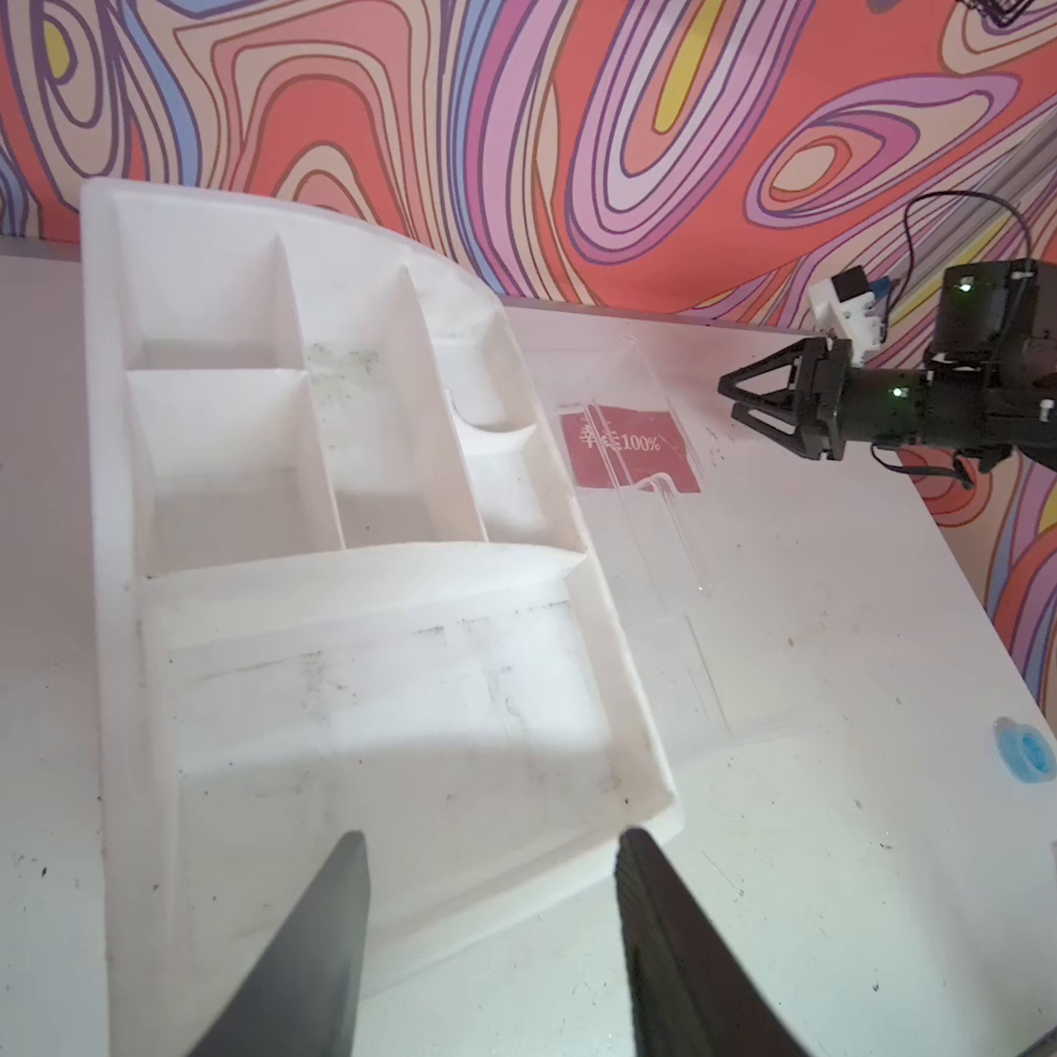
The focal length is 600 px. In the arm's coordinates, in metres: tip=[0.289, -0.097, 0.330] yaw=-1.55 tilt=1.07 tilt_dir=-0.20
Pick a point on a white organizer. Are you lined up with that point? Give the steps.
White organizer: at (339, 574)
Going straight down, the gripper lands at: (301, 909)
Offset right in the image ≈ -0.024 m (measured parallel to the ground, though from here the point appears right of the landing spot)
Offset up in the image ≈ 0.079 m
Image right, in the arm's axes = (cos(yaw), sin(yaw)) = (cos(-1.55), sin(-1.55)) = (0.021, -1.000)
Image up, in the arm's axes = (-sin(yaw), cos(yaw)) = (1.000, 0.021)
Move = offset right · image right + offset up · image up = -0.024 · (0.021, -1.000) + 0.079 · (1.000, 0.021) = (0.078, 0.026) m
Goal = tip + move = (0.289, -0.097) + (0.078, 0.026) = (0.367, -0.071) m
Length of the move = √(0.078² + 0.026²) = 0.082 m
Lined up (within 0.02 m)? 0.082 ≥ 0.02, so no
